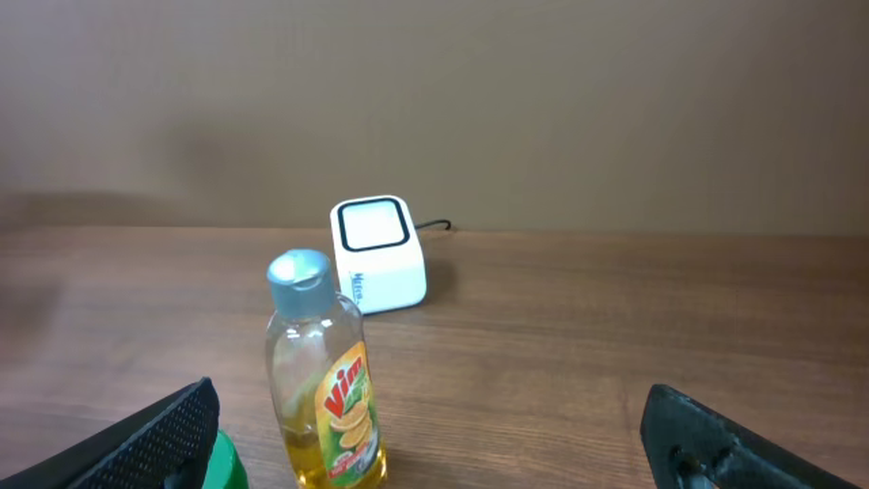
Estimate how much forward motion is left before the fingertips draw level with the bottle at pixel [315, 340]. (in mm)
115 mm.
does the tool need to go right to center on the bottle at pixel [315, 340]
No.
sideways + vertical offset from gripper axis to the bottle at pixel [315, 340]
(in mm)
60 mm left / 70 mm down.
